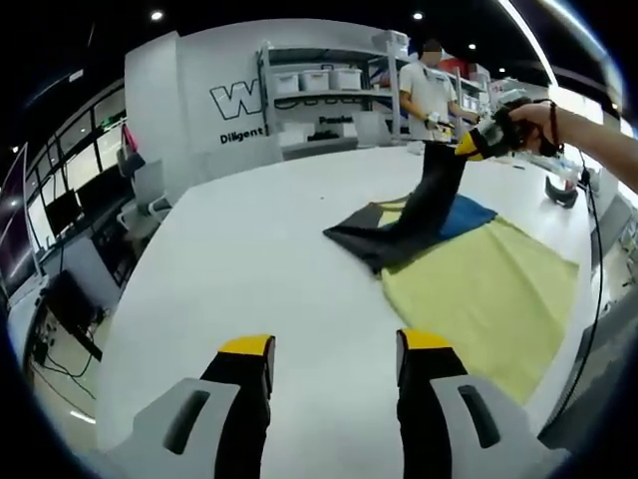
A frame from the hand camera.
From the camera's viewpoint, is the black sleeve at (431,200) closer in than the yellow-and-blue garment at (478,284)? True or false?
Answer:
false
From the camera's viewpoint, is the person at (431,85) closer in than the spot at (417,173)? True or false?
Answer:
false
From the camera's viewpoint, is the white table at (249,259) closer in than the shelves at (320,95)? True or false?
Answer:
true
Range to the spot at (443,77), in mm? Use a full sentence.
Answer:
From where the picture was taken, the spot at (443,77) is about 1018 mm away.
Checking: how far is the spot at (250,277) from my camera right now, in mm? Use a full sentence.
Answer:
From the viewpoint of this photo, the spot at (250,277) is 288 mm away.
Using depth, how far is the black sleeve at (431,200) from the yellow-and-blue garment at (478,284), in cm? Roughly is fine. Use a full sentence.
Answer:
The direct distance between the black sleeve at (431,200) and the yellow-and-blue garment at (478,284) works out to 16 cm.
